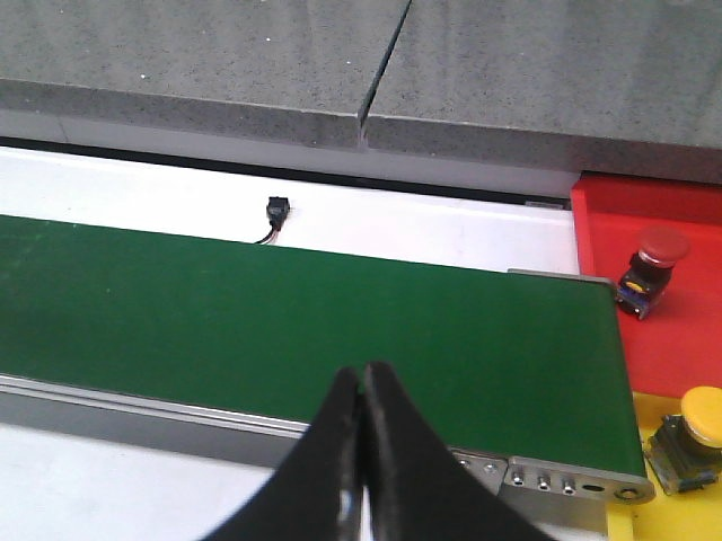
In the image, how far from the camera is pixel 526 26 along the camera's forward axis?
26.45 inches

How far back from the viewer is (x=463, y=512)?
0.214ft

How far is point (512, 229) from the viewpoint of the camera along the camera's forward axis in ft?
1.81

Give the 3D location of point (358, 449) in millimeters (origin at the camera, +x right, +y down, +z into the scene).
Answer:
(-1, 30, 87)

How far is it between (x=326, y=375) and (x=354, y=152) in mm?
292

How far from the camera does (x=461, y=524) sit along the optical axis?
0.204 feet

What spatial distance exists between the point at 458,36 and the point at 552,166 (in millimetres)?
222

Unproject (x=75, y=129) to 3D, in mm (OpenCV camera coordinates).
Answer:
(-330, -147, 634)

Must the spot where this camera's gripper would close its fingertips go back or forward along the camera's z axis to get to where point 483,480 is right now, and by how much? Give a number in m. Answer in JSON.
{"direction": "forward", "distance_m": 0.213}

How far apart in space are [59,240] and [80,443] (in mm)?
156

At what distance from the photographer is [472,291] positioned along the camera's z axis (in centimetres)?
40.1

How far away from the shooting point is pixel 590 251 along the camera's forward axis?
1.617 feet

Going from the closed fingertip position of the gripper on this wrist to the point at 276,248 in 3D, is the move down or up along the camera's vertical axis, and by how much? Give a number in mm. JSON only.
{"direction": "up", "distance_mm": 40}

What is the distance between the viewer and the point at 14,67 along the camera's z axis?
2.011 feet

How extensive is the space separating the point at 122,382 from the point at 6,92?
0.43 metres

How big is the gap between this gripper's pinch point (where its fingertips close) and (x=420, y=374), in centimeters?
24.2

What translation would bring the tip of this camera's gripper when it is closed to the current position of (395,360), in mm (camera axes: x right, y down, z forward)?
(19, 35, 244)

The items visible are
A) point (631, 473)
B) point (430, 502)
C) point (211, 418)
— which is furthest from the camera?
point (211, 418)

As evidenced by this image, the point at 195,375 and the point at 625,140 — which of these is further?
the point at 625,140

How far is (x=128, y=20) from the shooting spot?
27.47 inches

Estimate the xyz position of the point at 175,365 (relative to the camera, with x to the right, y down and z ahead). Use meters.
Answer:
(-0.123, 0.070, 0.362)

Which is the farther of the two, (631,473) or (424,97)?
(424,97)

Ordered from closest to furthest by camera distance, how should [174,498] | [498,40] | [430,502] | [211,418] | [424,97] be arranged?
[430,502]
[211,418]
[174,498]
[424,97]
[498,40]

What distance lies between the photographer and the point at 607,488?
0.31m

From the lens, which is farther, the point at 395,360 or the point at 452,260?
the point at 452,260

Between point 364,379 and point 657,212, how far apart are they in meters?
0.53

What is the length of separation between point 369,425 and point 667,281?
1.386 feet
